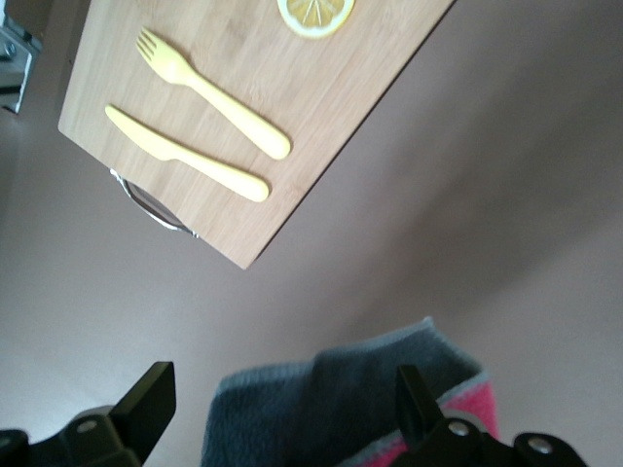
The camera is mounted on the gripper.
> Quick one: gripper-relative move to the cloth near <312, 413>, all three components?
A. 10 mm to the right, 26 mm up, 11 mm forward B. 10 mm to the right, 26 mm down, 11 mm forward
B. 10 mm to the right, 26 mm down, 11 mm forward
